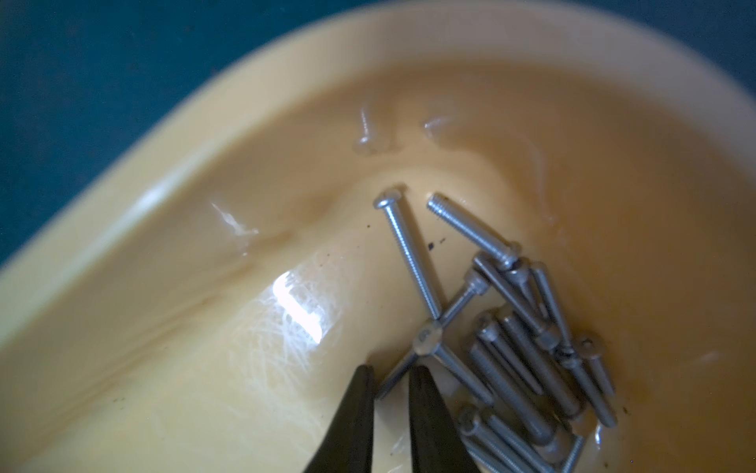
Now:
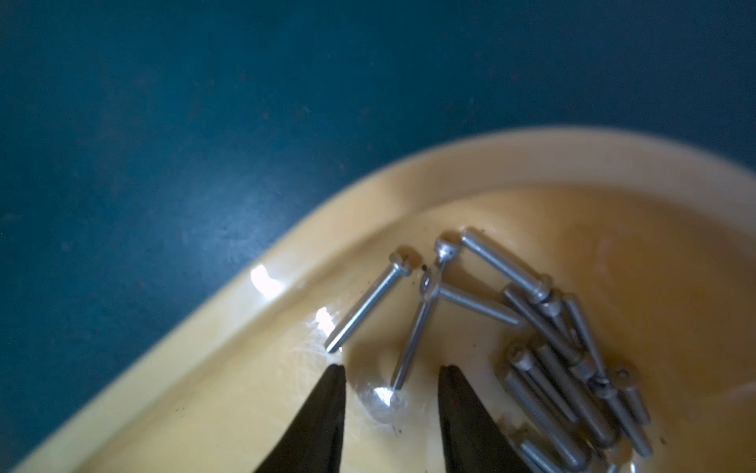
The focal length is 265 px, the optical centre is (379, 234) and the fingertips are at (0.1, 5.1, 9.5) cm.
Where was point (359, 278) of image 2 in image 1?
[316, 248]
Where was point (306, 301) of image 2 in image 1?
[255, 273]
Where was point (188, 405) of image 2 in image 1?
[127, 394]
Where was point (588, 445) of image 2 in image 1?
[554, 417]
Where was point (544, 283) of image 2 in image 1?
[513, 250]
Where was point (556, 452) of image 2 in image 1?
[523, 426]
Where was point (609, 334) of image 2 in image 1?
[574, 303]
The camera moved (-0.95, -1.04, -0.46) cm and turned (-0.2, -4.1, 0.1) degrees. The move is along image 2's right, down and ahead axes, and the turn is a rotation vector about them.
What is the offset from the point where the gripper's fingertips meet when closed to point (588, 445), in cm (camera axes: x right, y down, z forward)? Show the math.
Match in image 1: (554, 417)
Lens distortion: small
Corrected for the turn = (554, 417) rotated by (0.2, 4.1, -0.1) degrees = (582, 425)
Parallax in y = 425 - 445 = -20 px
Pixels from centre = 425 - 234 = 191 px
Depth = (focal length * move down - pixels from centre * move ahead) / parallax = (265 * (-1.04) - 191 * (-0.46)) / (-20) = (-275.6 - (-87.86)) / (-20) = -187.74 / (-20) = 9.4 cm
Right of the camera ≈ 7.4 cm
Down from the camera ≈ 7.0 cm
Offset = (right, down, depth) - fingertips = (7.4, 7.0, 9.4) - (0.1, 5.1, 9.5) = (7.3, 1.9, -0.1) cm
Would the fingertips close on that exact spot? no
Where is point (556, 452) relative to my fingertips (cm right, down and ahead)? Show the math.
Match in image 1: (523, 426)
Lens distortion: small, but non-square pixels can throw off triangulation
Estimated depth ≈ 10.2 cm
Right of the camera ≈ 6.8 cm
Down from the camera ≈ 7.9 cm
Offset = (right, down, depth) - fingertips = (6.8, 7.9, 10.2) - (0.1, 5.1, 9.5) = (6.7, 2.8, 0.7) cm
Would the fingertips close on that exact spot? no
